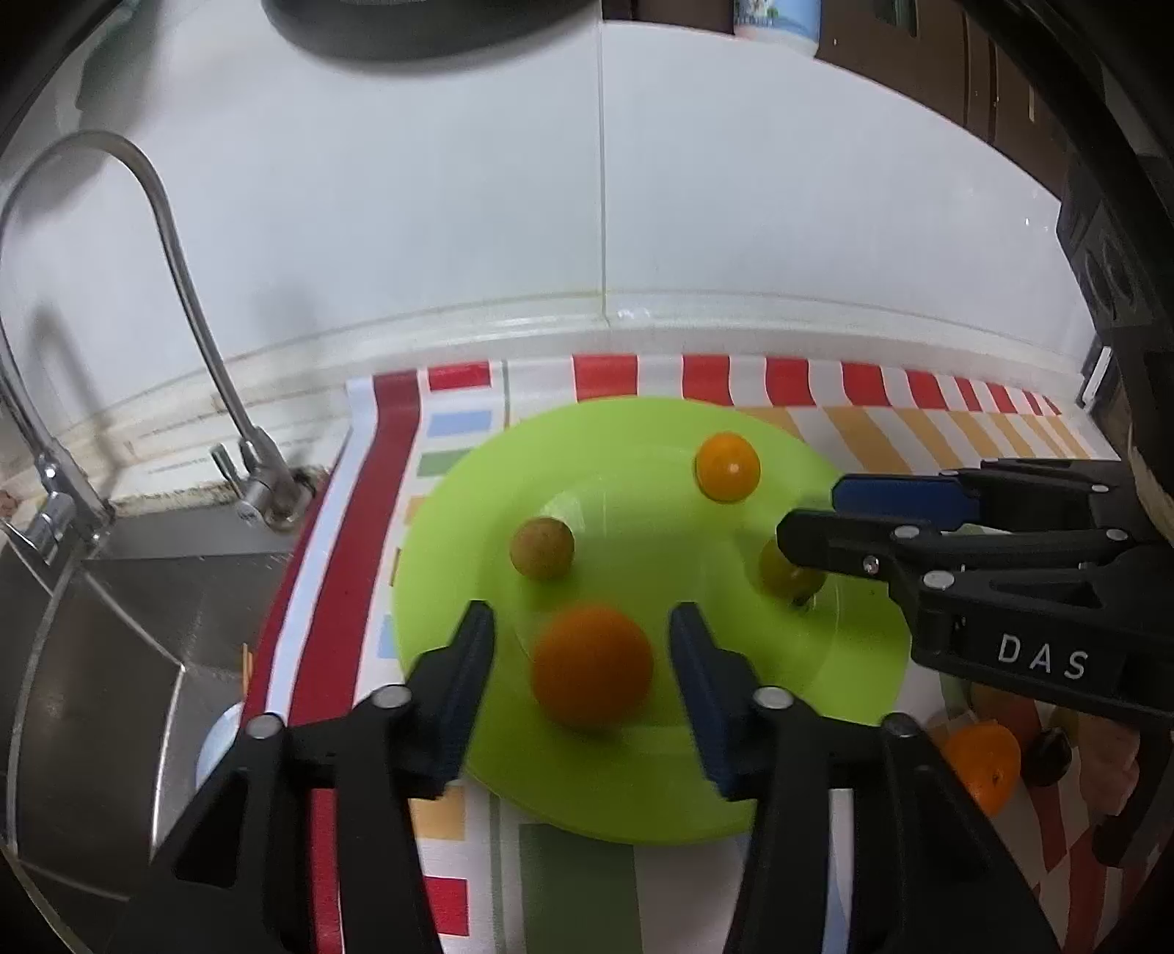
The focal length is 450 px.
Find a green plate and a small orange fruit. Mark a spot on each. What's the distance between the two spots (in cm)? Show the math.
Green plate: pixel (609, 468), depth ≈ 22.9 cm
Small orange fruit: pixel (727, 468), depth ≈ 20.0 cm
Offset in the image plane ≈ 5.3 cm
Depth offset = 22.9 - 20.0 = 2.9 cm
Total distance = √(offset in the image plane² + depth offset²) = √(5.3² + 2.9²) = 6.0 cm
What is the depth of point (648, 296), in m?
0.274
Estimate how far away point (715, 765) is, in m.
0.069
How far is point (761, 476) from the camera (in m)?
0.217
